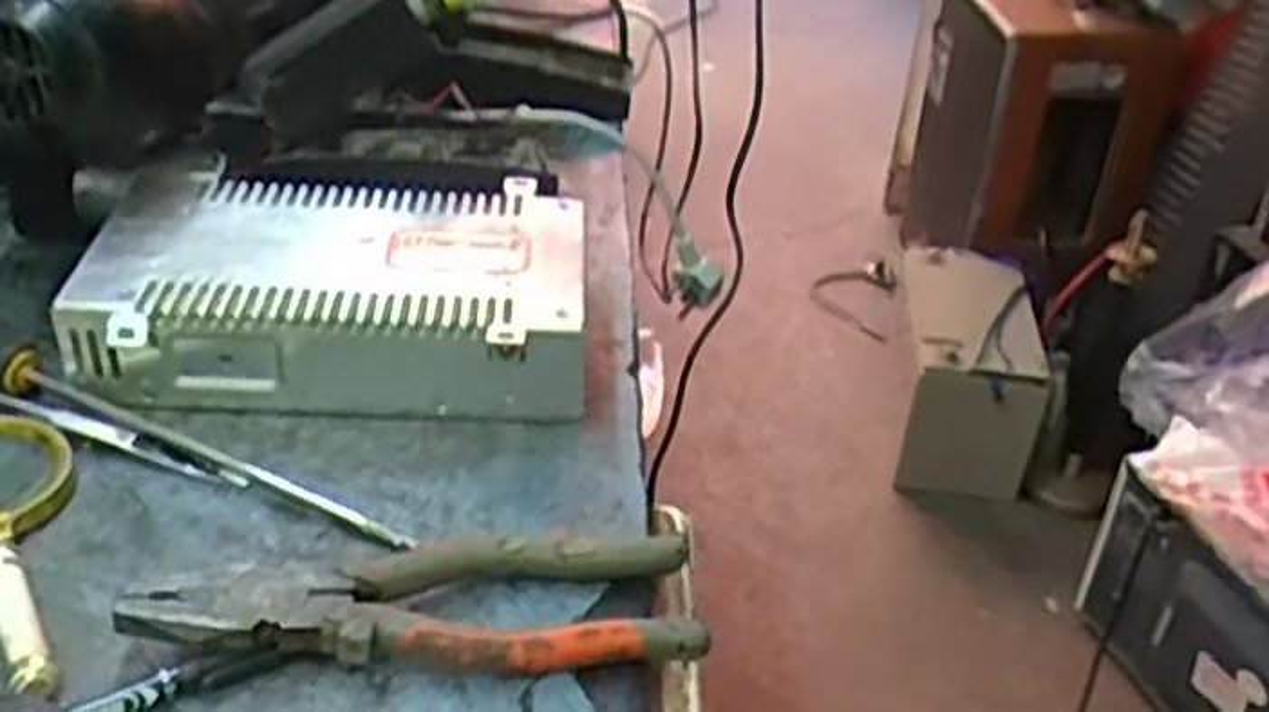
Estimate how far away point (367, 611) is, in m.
0.43
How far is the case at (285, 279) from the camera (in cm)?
57.8
